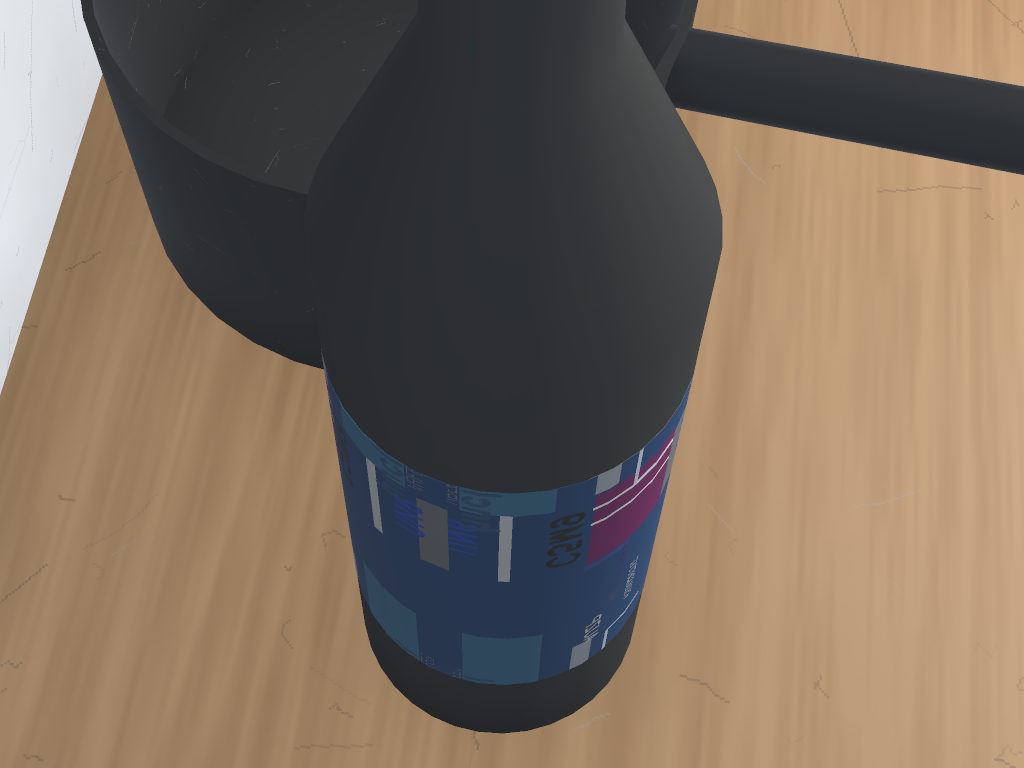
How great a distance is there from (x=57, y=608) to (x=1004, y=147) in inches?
11.04

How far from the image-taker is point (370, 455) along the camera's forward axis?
0.326 meters

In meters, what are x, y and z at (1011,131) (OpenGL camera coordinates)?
(0.124, 0.063, -0.412)

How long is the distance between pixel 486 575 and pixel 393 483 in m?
0.035

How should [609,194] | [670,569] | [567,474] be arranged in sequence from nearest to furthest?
1. [609,194]
2. [567,474]
3. [670,569]

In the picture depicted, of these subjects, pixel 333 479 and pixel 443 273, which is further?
pixel 333 479

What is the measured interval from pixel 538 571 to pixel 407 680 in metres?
0.099

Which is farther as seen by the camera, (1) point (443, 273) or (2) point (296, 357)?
(2) point (296, 357)

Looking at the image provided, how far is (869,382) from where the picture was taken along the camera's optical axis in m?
0.501

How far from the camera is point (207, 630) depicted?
1.504 feet

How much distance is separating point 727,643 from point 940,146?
14.6 cm

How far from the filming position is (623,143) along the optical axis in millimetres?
261

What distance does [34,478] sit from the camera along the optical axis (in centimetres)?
48.0

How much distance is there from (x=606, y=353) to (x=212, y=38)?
317 millimetres

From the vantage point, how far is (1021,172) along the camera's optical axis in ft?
1.375

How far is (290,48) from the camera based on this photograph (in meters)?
0.554

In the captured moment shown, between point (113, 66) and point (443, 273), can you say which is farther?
point (113, 66)

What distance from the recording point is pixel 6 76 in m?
0.467

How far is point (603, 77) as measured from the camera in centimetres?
25.2

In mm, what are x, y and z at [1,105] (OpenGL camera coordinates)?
(-143, 78, -466)

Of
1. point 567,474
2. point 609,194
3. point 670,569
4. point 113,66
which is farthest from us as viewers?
point 670,569

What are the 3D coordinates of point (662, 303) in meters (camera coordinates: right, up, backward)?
(0.026, 0.014, -0.283)

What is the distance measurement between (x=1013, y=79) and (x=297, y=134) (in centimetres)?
24.0
